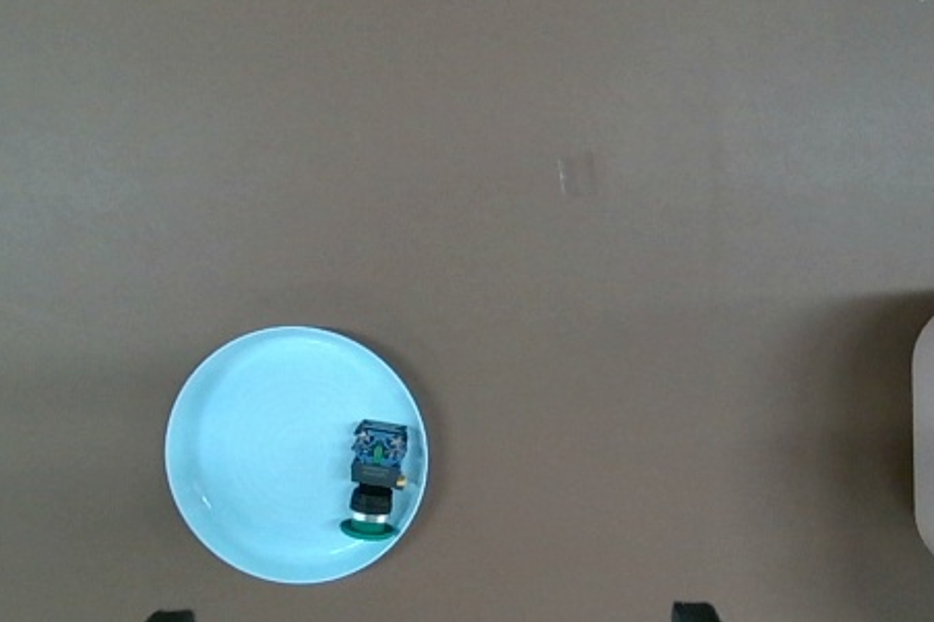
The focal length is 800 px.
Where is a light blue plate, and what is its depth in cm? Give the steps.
Position in the image: (269, 410)
Edges: (166, 455), (426, 455)
Size in the image = 426 − 166 = 260 px
Physical size ≈ 18.4 cm
Depth = focal length × physical size ÷ size in the image = 800 × 18.4 ÷ 260 = 56.6 cm
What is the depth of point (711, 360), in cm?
56.8
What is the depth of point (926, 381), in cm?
53.4
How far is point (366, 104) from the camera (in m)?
0.555
